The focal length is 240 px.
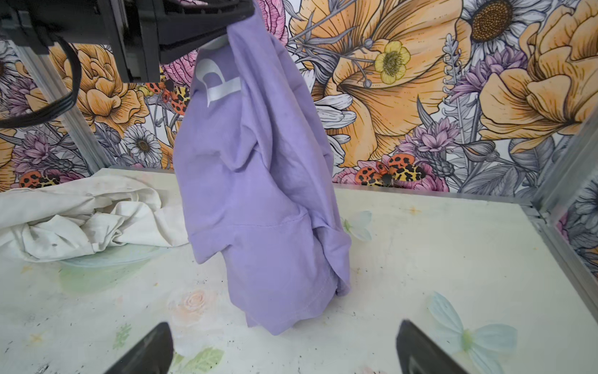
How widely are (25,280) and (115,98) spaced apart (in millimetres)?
448

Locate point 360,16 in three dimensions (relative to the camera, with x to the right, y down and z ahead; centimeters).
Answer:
(10.4, -27.5, 43.7)

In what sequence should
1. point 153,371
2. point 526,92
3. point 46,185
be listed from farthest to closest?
1. point 46,185
2. point 526,92
3. point 153,371

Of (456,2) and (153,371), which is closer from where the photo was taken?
(153,371)

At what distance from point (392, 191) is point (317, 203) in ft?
1.30

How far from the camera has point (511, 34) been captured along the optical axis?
1.356 feet

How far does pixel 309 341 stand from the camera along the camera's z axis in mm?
334

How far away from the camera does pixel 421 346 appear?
0.08 meters

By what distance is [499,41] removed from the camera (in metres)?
0.42

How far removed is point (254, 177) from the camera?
0.21 meters

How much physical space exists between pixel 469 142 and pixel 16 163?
107.0 centimetres

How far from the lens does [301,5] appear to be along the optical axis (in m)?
0.45

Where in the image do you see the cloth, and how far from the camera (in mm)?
(259, 192), 216 mm

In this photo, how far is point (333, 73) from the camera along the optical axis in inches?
19.48

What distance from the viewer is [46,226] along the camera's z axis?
0.43 m

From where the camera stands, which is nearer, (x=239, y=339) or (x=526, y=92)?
(x=239, y=339)

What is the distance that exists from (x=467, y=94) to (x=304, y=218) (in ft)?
1.40

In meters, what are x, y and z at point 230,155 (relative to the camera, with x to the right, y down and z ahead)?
(-0.061, -0.025, 0.211)
